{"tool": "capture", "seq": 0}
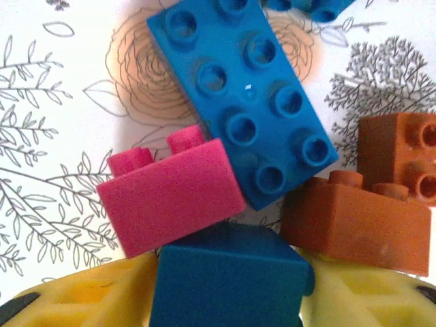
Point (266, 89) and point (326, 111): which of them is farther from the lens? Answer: Point (326, 111)
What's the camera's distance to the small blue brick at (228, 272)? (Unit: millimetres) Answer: ~66 millimetres
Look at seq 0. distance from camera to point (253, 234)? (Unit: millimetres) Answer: ~88 millimetres
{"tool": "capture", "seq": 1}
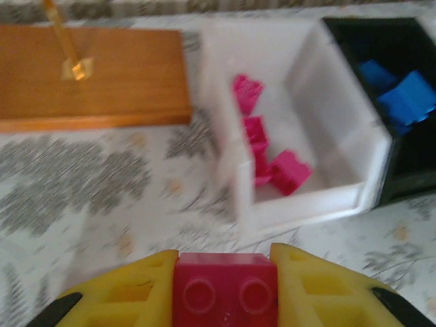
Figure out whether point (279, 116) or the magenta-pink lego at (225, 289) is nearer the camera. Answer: The magenta-pink lego at (225, 289)
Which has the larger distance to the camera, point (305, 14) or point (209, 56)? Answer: Point (305, 14)
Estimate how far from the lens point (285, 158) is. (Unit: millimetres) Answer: ~230 millimetres
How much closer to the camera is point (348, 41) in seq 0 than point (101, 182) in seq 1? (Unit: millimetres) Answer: 128 millimetres
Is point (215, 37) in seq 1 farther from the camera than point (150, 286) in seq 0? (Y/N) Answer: Y
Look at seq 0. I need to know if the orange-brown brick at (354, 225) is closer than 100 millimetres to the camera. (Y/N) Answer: Y
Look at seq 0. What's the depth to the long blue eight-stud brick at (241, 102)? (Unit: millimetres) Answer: ~77 millimetres
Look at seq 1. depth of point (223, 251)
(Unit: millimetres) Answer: ~220 millimetres
